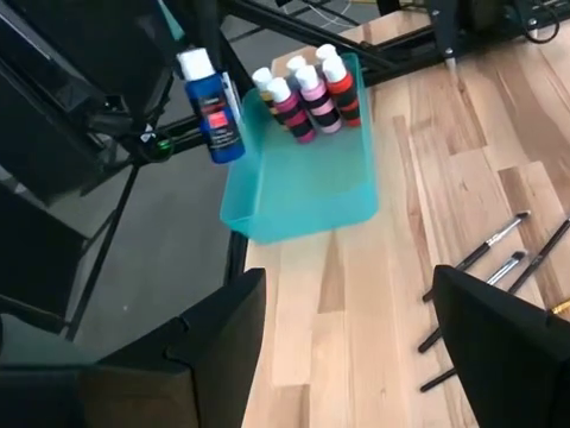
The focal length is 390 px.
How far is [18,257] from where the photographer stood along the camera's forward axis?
6.399 feet

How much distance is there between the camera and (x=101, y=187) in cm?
265.4

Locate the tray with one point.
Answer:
[324, 195]

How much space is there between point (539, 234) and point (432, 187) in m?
0.12

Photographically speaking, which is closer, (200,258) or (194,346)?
(194,346)

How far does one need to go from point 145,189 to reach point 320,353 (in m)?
2.19

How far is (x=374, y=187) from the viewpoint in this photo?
43.0 centimetres

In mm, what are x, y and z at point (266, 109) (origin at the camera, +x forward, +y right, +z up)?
(643, -29, 172)

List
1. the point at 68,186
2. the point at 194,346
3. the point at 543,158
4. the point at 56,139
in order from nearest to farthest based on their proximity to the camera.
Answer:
the point at 194,346 → the point at 543,158 → the point at 56,139 → the point at 68,186

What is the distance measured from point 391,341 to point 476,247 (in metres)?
0.13

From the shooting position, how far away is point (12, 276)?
1.88 metres

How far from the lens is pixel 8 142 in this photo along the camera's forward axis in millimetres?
2544

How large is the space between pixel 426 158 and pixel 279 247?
8.42 inches

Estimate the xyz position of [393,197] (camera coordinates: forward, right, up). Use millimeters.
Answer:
(449, 130, 19)

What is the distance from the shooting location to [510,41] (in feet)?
1.65

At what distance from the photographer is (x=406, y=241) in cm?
40.8

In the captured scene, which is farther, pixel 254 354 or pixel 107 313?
pixel 107 313

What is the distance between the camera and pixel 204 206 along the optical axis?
201.4 cm
